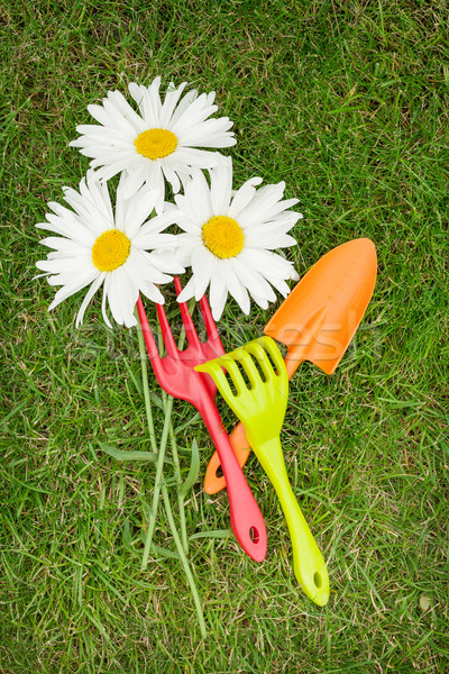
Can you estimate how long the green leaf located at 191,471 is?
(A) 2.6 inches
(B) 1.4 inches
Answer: (B)
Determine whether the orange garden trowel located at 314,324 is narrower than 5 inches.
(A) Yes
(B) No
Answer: (A)
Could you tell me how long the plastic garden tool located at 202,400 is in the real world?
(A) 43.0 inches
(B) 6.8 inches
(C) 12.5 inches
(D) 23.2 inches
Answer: (B)
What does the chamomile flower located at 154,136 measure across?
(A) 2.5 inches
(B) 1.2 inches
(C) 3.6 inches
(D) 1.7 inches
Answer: (C)
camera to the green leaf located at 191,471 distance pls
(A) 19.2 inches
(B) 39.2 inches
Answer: (A)
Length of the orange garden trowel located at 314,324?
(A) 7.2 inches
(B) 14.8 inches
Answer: (A)
